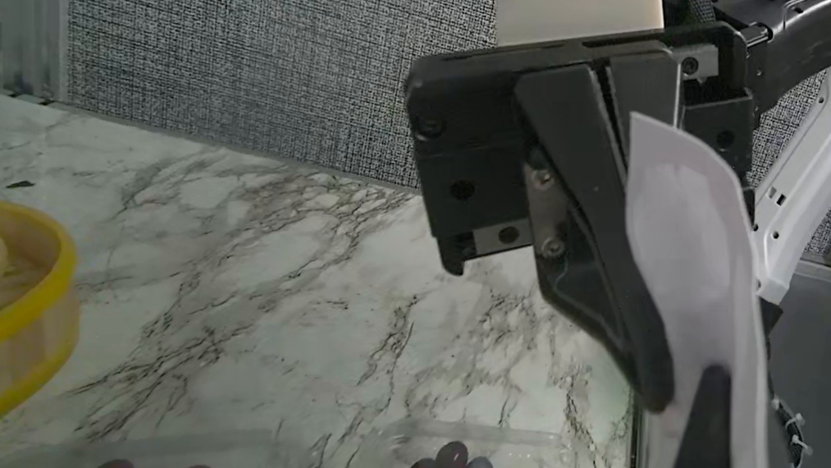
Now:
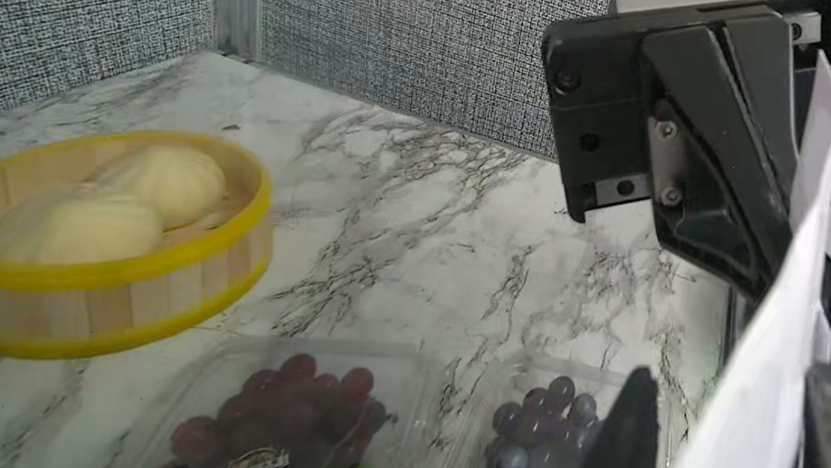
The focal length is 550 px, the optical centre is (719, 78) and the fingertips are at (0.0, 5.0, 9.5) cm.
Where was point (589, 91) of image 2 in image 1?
[456, 136]
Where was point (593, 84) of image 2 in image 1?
[461, 128]
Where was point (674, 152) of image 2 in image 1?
[555, 200]
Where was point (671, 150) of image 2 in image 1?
[551, 198]
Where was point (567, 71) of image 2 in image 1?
[430, 115]
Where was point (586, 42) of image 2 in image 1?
[452, 83]
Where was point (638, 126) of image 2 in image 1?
[516, 172]
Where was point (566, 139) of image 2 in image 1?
[434, 188]
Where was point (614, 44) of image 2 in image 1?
[484, 85]
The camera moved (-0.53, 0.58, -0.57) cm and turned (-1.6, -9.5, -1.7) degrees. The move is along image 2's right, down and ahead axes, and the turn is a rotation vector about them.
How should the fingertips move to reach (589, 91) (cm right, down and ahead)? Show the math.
In image 1: (456, 136)
Lens distortion: small, but non-square pixels can throw off triangulation
Depth ≈ 15.1 cm
Right of the camera = (x - centre x) × depth / focal length = (589 - 719) × 15.1 / 550 = -3.6 cm
Down from the camera = (y - centre y) × depth / focal length = (91 - 78) × 15.1 / 550 = 0.4 cm
From the fingertips = (right, down, depth) - fingertips = (-3.6, 0.4, 15.1) - (0.0, 5.0, 9.5) = (-3.6, -4.6, 5.6) cm
Is that point where the fingertips would close? no
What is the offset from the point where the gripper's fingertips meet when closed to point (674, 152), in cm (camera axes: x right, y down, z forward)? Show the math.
In image 1: (555, 200)
Lens distortion: small, but non-square pixels can throw off triangulation
Depth ≈ 14.3 cm
Right of the camera = (x - centre x) × depth / focal length = (674 - 719) × 14.3 / 550 = -1.2 cm
Down from the camera = (y - centre y) × depth / focal length = (152 - 78) × 14.3 / 550 = 1.9 cm
From the fingertips = (right, down, depth) - fingertips = (-1.2, 1.9, 14.3) - (0.0, 5.0, 9.5) = (-1.2, -3.1, 4.8) cm
Is that point where the fingertips would close? no
